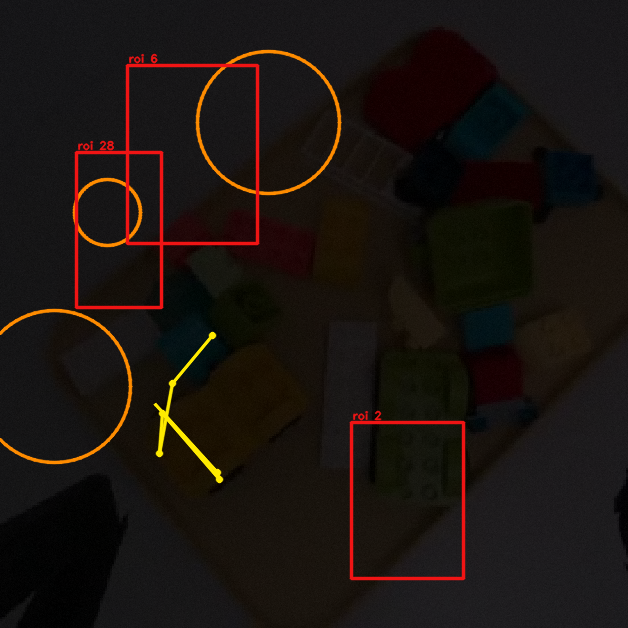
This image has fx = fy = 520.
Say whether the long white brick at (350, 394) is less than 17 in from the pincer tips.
yes

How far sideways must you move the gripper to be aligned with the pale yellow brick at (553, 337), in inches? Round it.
right: 5

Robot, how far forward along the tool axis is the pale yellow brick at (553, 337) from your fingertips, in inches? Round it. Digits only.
9

